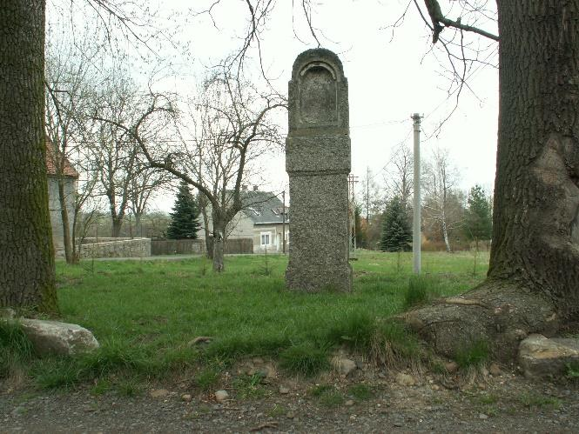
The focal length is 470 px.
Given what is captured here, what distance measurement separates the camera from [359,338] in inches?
157

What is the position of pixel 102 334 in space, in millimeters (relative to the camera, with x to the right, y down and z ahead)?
(-1863, 1169, 4709)

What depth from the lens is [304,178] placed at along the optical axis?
718 cm

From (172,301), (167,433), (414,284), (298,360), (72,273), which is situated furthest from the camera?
(72,273)

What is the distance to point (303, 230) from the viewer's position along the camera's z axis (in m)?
7.15

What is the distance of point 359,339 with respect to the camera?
157 inches

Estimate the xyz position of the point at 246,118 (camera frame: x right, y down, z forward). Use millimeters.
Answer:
(-1187, -2738, 13157)

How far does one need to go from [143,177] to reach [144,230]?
36.1 meters

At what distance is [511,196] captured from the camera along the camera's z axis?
445 centimetres

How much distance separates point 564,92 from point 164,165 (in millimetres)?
10321

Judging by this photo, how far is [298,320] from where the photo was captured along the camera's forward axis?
189 inches

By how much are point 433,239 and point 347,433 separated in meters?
51.2

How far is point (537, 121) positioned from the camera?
14.1 feet

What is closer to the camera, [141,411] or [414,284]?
[141,411]

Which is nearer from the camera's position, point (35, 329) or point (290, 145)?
point (35, 329)

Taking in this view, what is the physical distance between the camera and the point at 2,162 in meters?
4.87

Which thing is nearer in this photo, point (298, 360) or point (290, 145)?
point (298, 360)

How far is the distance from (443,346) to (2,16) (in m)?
5.44

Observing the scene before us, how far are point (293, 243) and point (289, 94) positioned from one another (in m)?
2.34

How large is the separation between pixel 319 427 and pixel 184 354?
1.31 meters

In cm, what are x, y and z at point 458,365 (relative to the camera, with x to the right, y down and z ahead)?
(135, 119, 377)

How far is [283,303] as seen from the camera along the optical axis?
5985mm

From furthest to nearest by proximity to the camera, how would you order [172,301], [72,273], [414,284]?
1. [72,273]
2. [172,301]
3. [414,284]
